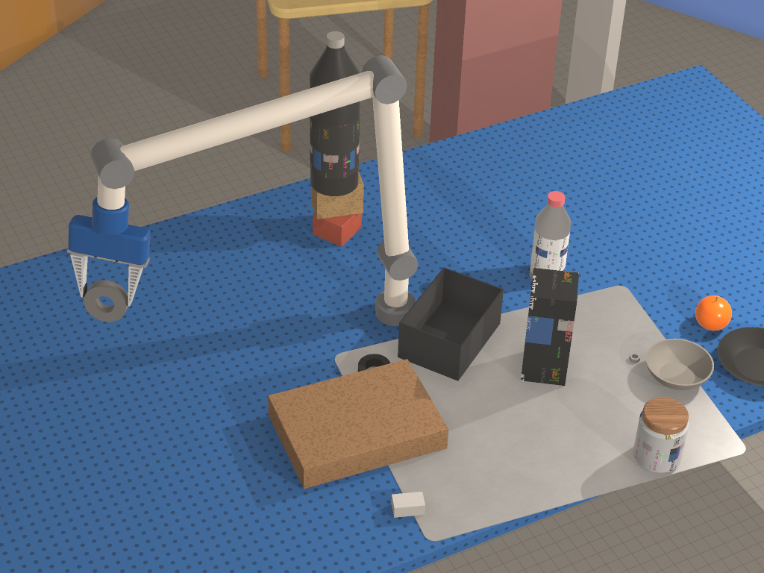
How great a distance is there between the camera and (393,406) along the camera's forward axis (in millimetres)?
2550

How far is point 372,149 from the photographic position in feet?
14.513

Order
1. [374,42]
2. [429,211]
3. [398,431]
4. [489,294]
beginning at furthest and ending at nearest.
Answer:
[374,42], [429,211], [489,294], [398,431]

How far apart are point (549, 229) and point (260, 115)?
633 mm

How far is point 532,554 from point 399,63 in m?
1.894

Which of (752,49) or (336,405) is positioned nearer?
(336,405)

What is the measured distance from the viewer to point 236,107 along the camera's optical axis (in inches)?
179.52

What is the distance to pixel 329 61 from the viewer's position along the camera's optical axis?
2.688 m

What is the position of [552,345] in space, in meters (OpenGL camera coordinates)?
(0.282, -0.097, -2.606)

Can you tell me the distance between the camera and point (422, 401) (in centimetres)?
256.2

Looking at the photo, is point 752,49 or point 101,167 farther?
point 752,49

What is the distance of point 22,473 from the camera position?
248.7cm

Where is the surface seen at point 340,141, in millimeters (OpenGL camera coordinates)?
(-73, 255, -2772)

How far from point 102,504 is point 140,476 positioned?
79 millimetres

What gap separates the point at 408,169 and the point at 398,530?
3.011 ft

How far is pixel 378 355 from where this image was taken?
105.54 inches

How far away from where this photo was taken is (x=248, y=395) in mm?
2630
